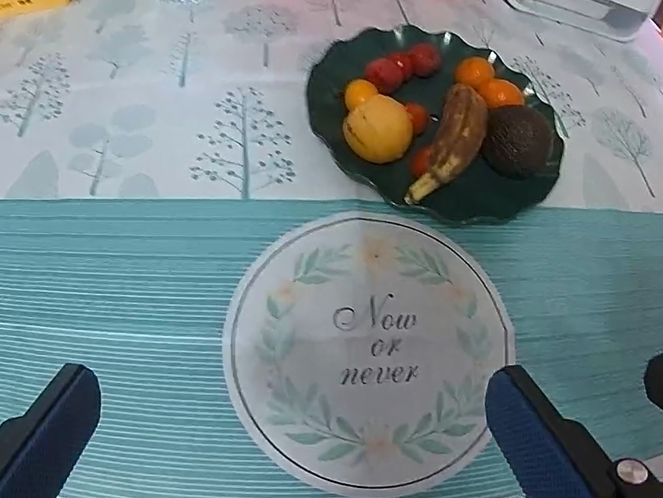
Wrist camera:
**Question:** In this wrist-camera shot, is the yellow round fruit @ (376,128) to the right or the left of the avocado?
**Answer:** Left.

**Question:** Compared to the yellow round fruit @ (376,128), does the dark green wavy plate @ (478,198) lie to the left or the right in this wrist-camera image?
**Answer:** Right.

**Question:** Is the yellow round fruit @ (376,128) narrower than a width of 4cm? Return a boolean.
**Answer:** False

